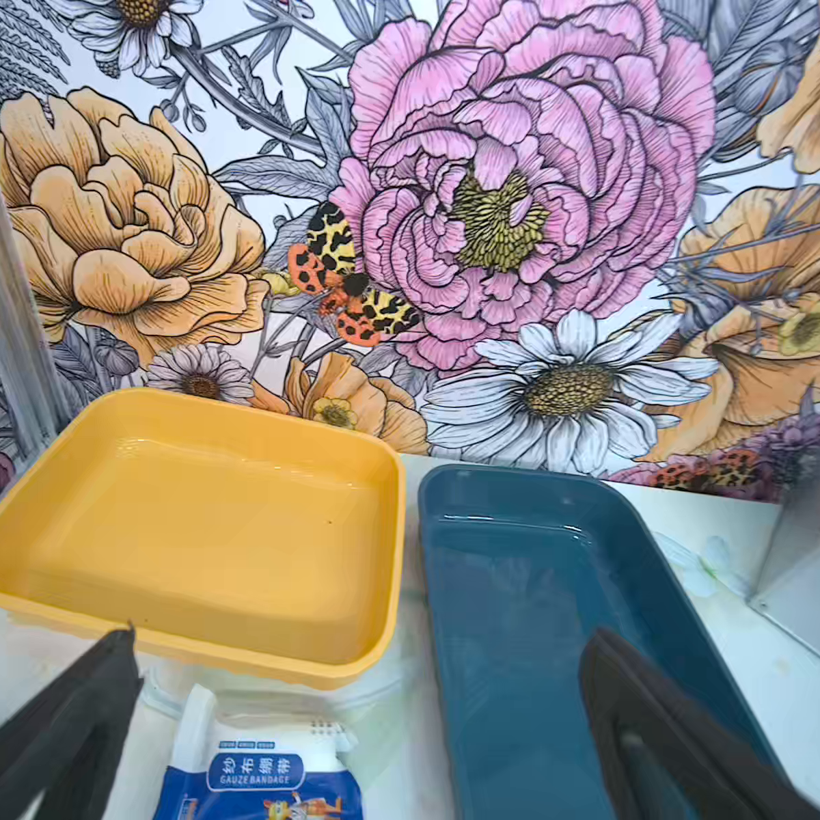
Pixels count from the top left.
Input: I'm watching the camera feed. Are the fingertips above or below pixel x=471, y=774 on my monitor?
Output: In the image, the fingertips are above pixel x=471, y=774.
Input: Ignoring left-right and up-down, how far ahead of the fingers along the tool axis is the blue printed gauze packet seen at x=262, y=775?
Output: 10.9 cm or so.
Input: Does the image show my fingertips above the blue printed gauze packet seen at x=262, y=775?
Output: Yes.
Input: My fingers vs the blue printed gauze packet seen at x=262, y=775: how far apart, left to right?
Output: It's 6.9 cm left.
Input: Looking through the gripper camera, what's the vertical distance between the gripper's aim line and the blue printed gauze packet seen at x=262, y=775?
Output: Just 26.9 cm down.
